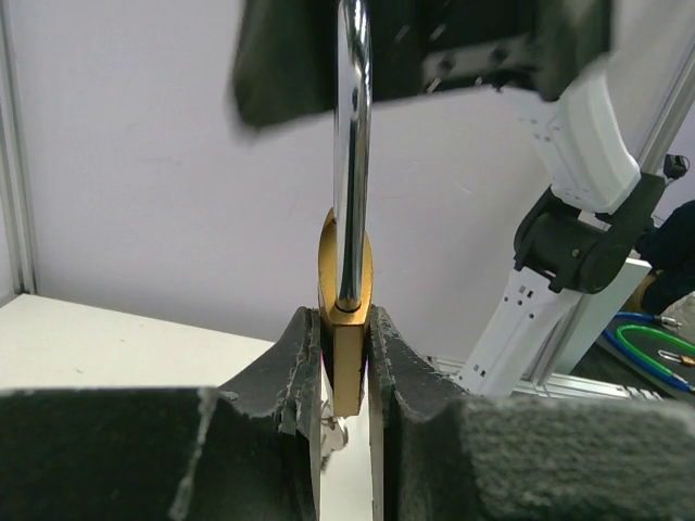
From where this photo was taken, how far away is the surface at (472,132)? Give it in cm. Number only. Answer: 67.3
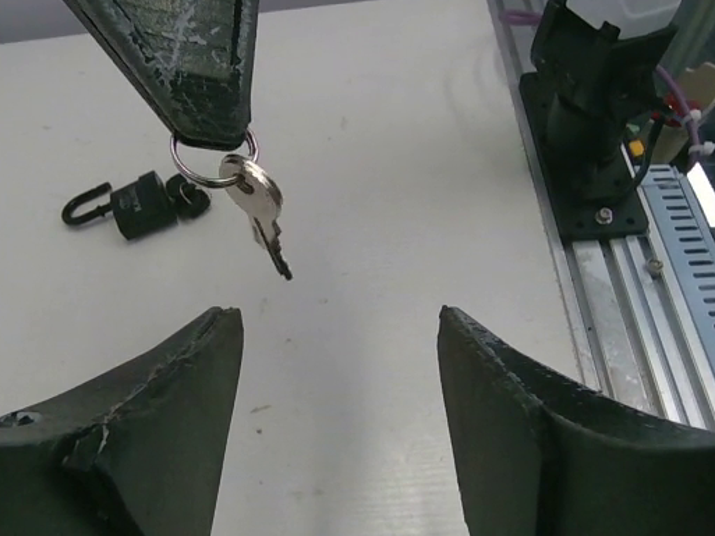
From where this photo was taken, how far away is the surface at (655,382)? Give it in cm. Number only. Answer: 39.3
